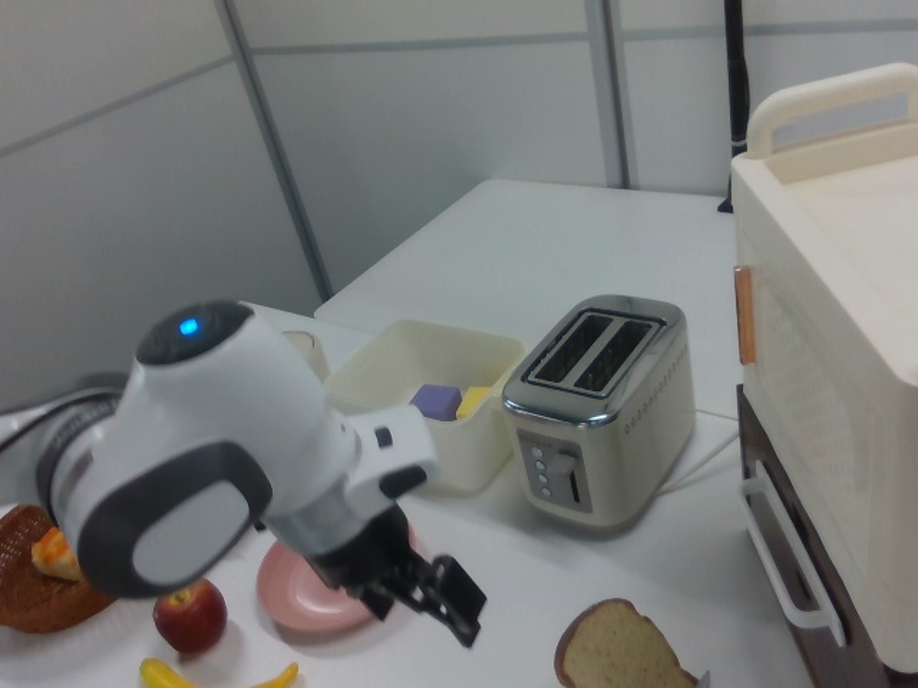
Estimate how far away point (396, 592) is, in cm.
65.6
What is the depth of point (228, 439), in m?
0.514
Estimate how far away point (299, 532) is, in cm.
57.9
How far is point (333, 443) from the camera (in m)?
0.569
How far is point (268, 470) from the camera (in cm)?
53.7
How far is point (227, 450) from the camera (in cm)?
51.1
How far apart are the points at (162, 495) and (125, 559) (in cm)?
4.1
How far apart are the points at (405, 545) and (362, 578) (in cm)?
3.9
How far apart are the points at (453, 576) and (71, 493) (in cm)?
27.0
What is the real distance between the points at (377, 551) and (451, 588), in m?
0.063
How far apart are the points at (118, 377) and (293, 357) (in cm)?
15.0
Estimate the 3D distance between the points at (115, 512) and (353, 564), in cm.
18.4
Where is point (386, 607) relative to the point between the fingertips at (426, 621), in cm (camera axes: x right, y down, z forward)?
-3.6, -0.5, 2.4
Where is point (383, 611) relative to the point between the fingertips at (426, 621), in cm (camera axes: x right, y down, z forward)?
-3.8, -0.2, 2.1
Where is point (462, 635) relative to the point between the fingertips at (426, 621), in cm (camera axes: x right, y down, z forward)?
3.0, -0.3, -4.4
